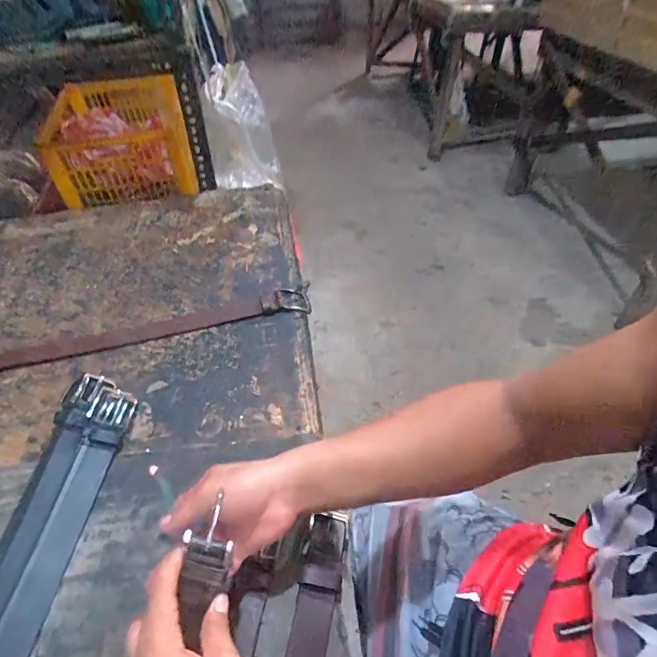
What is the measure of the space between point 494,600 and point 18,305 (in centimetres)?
79.0

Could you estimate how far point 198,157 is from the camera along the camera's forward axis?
871mm

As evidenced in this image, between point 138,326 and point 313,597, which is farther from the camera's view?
point 138,326

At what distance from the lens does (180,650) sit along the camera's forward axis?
0.898 feet

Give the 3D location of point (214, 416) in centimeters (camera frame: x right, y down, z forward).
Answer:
(-14.5, 11.3, 52.8)

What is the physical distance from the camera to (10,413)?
21.47 inches

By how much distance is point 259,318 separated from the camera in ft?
2.069

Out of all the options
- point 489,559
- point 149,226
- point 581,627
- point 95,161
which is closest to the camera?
point 581,627

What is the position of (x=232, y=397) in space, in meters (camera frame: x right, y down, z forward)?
(-0.128, 0.091, 0.548)

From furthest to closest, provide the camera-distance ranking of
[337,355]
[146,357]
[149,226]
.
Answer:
1. [337,355]
2. [149,226]
3. [146,357]

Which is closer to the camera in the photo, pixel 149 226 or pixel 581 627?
pixel 581 627

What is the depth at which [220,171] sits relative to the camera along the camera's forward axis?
1030 mm

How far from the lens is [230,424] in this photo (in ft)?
1.708

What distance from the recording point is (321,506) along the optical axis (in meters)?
0.359

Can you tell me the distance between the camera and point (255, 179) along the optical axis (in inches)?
42.38

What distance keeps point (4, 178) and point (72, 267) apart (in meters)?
0.580

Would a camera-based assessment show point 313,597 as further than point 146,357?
No

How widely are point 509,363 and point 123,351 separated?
1.441 m

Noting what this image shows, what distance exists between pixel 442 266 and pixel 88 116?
4.486ft

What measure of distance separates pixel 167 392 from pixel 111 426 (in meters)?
0.077

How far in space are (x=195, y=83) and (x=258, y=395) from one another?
0.624 m

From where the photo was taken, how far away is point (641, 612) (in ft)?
0.727

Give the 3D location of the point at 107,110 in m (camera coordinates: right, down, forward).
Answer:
(-0.593, -0.584, 1.113)
